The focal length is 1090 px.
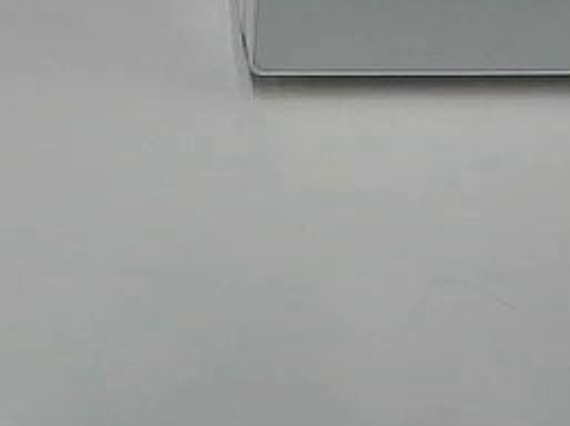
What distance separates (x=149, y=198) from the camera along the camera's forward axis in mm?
480

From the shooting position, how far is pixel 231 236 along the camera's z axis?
0.467 m

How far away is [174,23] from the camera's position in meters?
0.562

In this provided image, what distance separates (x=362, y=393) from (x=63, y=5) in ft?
0.900

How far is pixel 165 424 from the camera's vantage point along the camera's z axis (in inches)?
15.88

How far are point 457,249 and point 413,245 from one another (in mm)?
19

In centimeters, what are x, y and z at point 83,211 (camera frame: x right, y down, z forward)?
(-8.7, 0.0, 47.2)

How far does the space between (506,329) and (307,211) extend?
0.328ft

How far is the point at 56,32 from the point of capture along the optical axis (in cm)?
55.3

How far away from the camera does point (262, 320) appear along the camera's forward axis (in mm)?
437

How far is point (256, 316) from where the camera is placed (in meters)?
0.438

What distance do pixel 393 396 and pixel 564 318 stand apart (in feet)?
0.266

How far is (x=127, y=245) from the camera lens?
1.512 ft

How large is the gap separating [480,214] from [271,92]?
0.120 m

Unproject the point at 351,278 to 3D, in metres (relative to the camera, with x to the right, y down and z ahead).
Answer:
(0.028, 0.027, 0.453)

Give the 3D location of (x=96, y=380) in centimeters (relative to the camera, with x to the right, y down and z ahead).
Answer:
(-7.2, 6.4, 41.5)

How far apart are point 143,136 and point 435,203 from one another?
0.138 meters

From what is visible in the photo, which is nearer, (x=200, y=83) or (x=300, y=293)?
(x=300, y=293)

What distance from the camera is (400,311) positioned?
1.451 ft
